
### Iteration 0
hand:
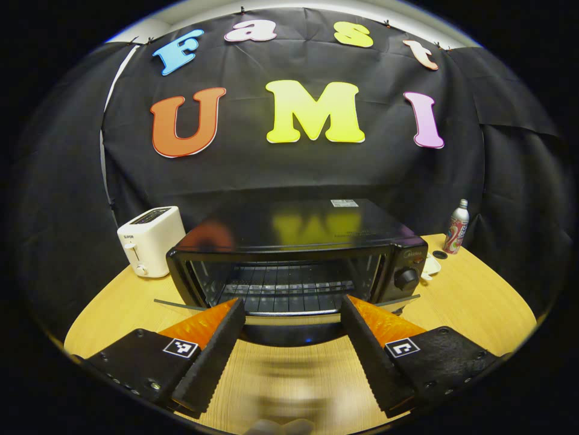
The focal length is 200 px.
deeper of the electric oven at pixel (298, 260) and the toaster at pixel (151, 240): The toaster

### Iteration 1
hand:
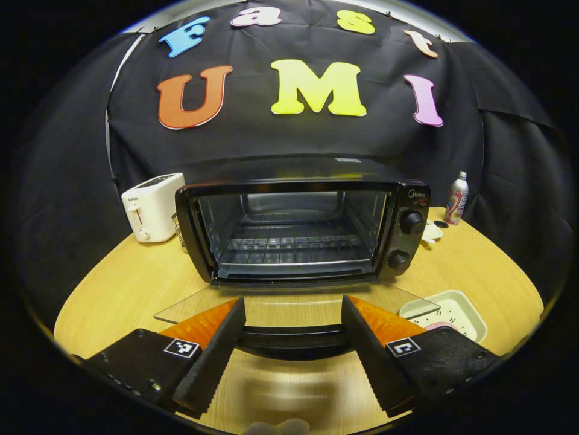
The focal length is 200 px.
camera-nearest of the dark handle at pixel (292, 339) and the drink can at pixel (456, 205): The dark handle
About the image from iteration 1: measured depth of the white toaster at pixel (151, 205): 35.3 centimetres
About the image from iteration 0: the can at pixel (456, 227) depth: 37.7 centimetres
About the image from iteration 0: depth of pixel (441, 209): 62.6 centimetres
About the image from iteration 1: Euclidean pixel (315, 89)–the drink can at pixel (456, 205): 60.9 centimetres
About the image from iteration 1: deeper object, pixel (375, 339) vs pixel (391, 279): Pixel (391, 279)
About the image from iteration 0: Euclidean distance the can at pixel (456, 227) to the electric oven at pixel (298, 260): 48.6 centimetres
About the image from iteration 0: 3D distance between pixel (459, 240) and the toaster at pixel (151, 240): 78.9 centimetres
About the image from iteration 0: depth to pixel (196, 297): 22.1 centimetres
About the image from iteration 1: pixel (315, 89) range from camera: 51.2 centimetres
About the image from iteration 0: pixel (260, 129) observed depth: 54.8 centimetres
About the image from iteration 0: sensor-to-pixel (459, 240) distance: 38.0 centimetres
